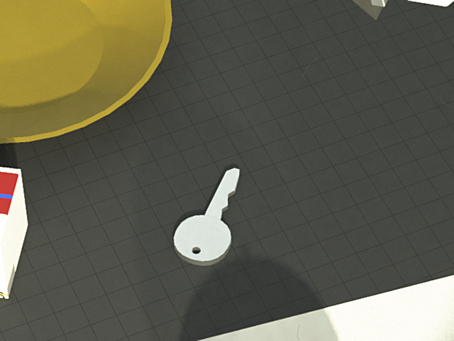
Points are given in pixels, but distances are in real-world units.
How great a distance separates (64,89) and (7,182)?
9.5 cm

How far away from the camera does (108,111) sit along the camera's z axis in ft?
3.02

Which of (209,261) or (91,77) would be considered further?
(91,77)

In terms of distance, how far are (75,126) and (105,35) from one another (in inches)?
2.98

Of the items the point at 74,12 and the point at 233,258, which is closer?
the point at 233,258

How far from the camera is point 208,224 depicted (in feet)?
2.97

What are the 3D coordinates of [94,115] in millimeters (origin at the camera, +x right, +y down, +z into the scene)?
(-60, -25, 920)

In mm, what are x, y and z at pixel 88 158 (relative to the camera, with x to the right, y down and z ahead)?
(-64, -6, 934)

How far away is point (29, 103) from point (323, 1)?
6.17 inches

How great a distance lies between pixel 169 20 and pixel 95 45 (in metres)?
0.04

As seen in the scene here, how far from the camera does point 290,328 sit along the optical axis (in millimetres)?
874

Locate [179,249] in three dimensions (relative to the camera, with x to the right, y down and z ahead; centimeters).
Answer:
(-2.1, 3.5, 89.6)

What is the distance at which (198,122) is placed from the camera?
94.7cm

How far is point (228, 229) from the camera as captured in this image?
903 millimetres

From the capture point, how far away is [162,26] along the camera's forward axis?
0.96m

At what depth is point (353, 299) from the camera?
884 millimetres

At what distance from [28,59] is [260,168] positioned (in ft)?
0.42

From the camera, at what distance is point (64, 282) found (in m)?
0.89

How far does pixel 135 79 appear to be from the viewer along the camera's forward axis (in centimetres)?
93.6

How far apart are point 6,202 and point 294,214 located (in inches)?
5.27
